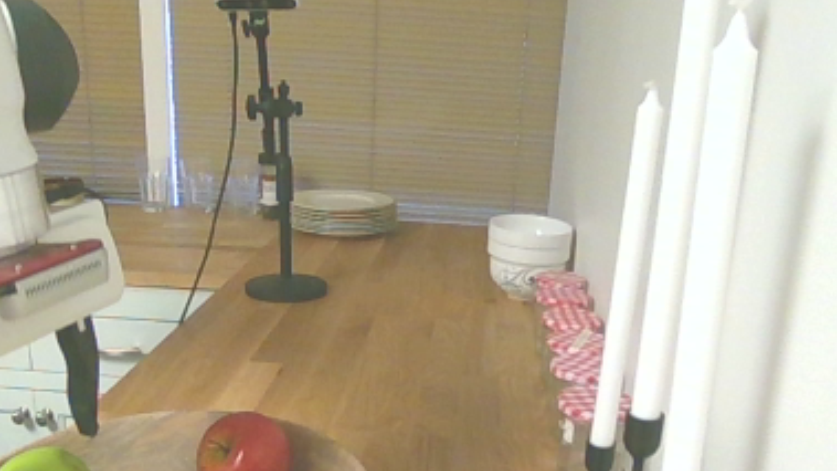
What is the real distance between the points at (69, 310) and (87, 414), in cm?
8.9
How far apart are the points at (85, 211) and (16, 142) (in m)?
0.091
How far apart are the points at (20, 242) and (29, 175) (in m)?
0.045
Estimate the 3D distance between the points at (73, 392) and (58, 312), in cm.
7.2
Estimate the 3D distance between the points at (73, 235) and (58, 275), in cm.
3.1
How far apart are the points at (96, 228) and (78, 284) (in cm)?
4.3
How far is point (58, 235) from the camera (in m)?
0.614
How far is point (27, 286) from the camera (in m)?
0.598
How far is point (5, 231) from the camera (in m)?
0.550
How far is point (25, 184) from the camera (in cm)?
55.6
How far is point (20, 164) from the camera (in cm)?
56.3
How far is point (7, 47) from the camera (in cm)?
53.6
